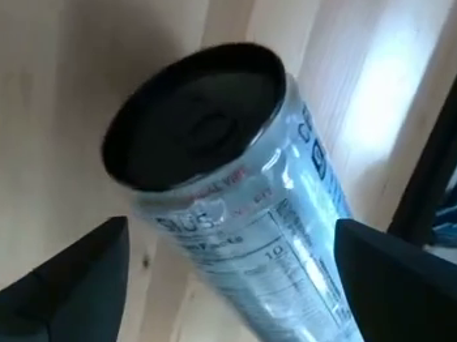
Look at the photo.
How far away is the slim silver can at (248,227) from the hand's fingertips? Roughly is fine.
About 1 centimetre

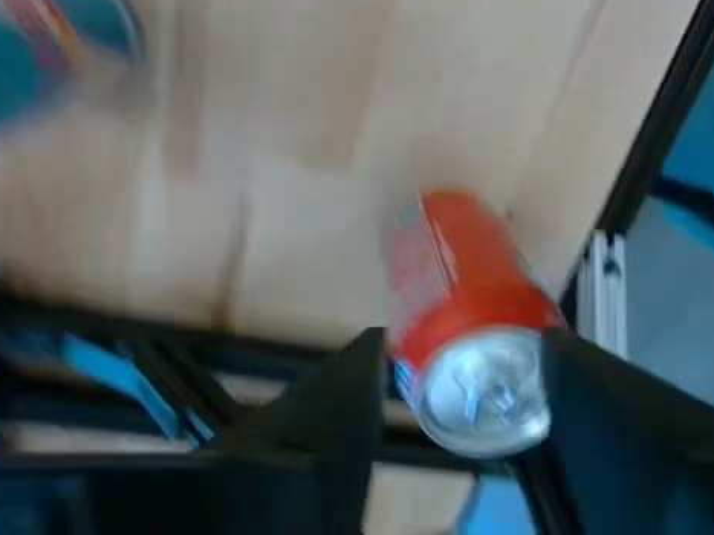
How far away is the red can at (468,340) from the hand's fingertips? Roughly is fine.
About 5 centimetres

